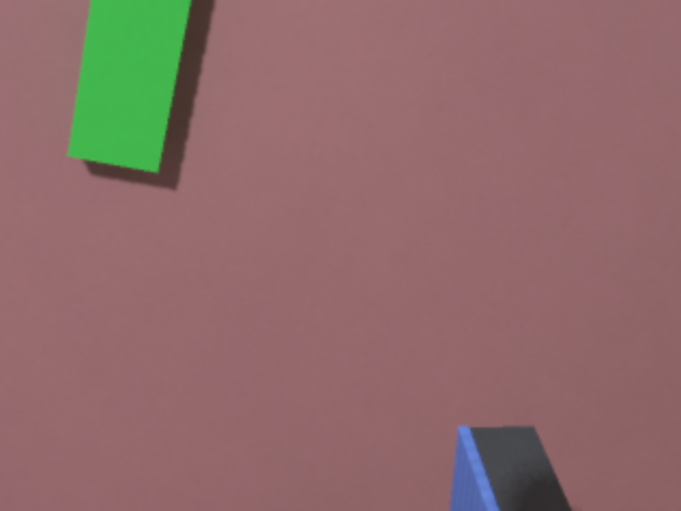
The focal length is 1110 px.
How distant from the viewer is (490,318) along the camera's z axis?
0.286 meters

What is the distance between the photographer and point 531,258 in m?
0.280

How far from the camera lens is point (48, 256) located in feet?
0.862

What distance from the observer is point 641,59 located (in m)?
0.260

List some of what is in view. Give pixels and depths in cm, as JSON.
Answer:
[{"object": "block", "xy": [132, 48], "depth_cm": 23.3}]

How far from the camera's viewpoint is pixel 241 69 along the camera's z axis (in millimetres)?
248

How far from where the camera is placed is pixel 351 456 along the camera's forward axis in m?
0.300

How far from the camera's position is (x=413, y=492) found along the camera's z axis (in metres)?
0.309

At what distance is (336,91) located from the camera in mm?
254

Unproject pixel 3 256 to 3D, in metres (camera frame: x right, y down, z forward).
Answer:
(-0.082, 0.000, 0.261)
